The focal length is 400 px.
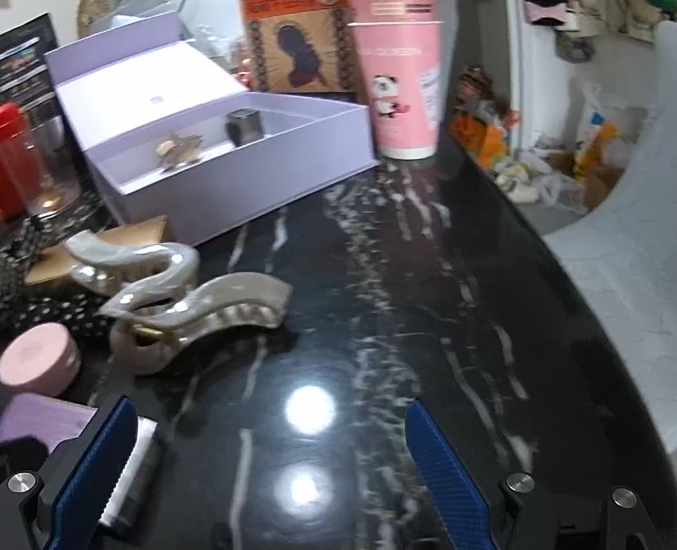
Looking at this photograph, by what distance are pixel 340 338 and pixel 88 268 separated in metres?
0.148

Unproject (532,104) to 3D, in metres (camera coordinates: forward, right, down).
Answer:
(1.787, 1.039, -0.869)

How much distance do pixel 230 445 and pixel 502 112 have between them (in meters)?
2.260

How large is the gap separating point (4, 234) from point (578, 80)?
2386 millimetres

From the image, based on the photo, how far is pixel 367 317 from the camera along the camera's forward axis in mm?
207

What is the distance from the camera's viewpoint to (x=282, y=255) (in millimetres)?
261

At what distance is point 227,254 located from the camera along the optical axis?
0.270m

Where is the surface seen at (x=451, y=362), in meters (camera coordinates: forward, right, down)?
(0.179, 0.053, 0.039)

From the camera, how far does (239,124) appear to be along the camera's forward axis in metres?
0.415

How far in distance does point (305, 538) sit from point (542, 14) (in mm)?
2089

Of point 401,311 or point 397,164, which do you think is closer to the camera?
point 401,311

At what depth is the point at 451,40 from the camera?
63.2 cm

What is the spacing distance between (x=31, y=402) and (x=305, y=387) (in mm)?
136

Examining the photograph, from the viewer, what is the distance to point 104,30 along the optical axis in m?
0.640

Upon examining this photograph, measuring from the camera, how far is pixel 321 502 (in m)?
0.130

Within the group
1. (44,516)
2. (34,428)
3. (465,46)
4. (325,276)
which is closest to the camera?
(44,516)

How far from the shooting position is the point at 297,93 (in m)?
0.457

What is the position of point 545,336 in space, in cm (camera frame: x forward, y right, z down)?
(18.4, 10.6, 2.9)

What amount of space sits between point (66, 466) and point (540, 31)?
2.229m

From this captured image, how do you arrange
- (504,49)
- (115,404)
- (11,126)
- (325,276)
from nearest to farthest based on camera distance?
(115,404) → (325,276) → (11,126) → (504,49)

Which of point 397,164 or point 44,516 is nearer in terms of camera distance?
point 44,516

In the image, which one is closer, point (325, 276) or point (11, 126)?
point (325, 276)

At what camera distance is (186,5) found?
0.949 meters
